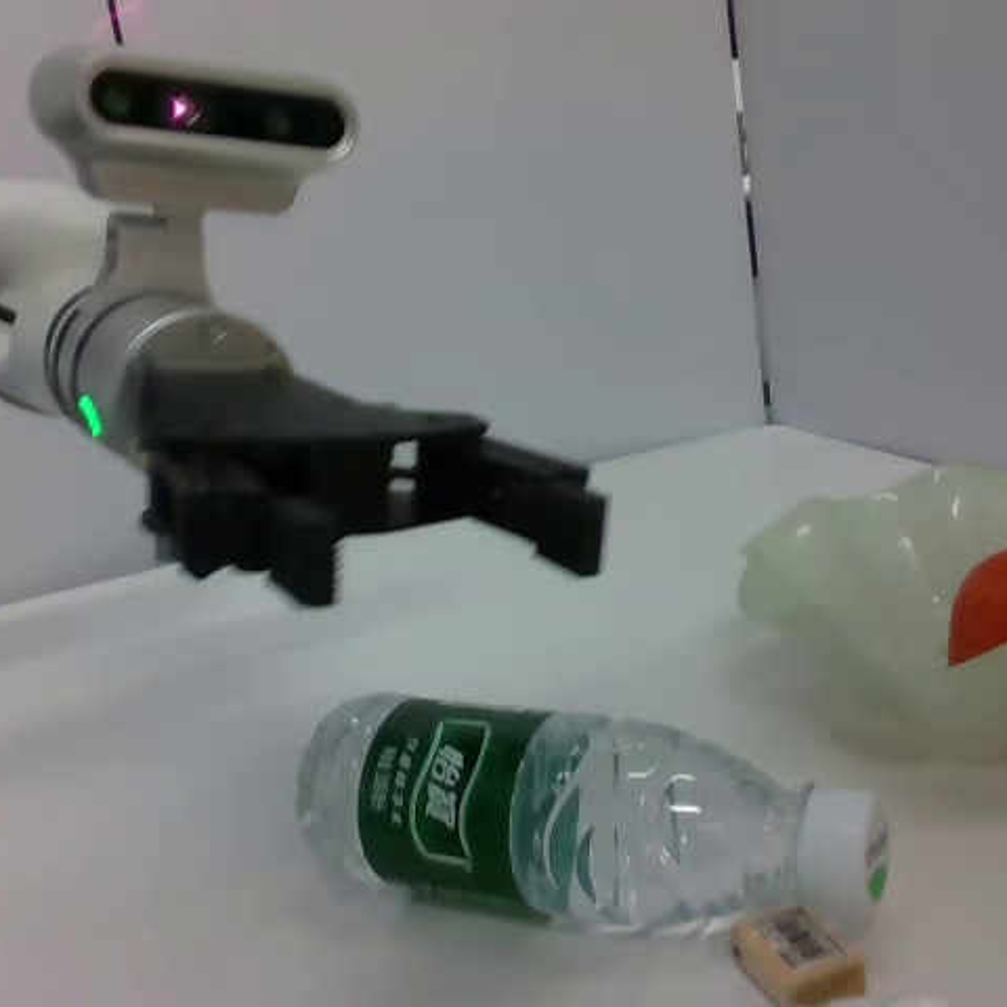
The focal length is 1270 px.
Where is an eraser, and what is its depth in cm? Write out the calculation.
Location: (798, 949)
Edge pixels: (735, 957), (861, 957)
Apparent size = 861 − 735 = 126 px
Actual size ≈ 3.4 cm
Depth = focal length × actual size / apparent size = 1270 × 3.4 / 126 = 34.3 cm
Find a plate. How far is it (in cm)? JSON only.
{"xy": [898, 588], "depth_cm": 54.9}
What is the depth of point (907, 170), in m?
0.749
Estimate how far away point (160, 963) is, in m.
0.398
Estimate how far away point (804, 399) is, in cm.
91.2
